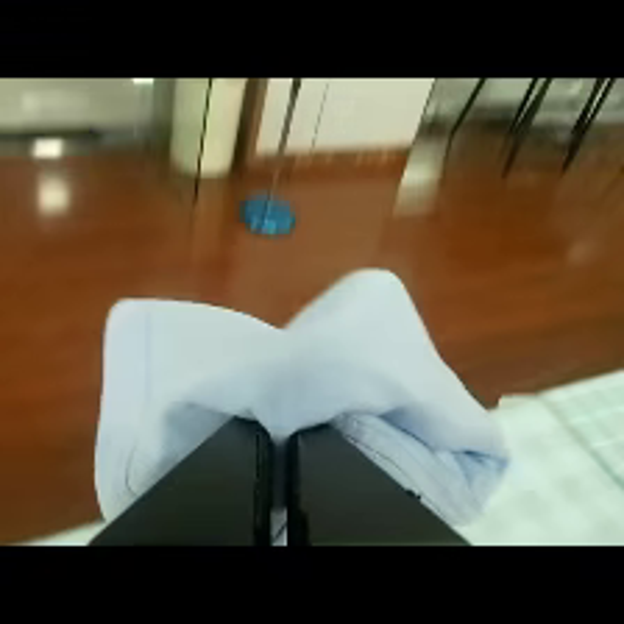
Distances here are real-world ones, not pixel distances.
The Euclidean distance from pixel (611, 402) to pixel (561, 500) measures 25 cm.
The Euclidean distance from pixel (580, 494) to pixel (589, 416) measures 16 cm.
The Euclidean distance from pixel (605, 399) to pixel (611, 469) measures 15 cm.
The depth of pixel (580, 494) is 94 cm.
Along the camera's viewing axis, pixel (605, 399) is 110 cm out.
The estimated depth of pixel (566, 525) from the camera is 90 cm.
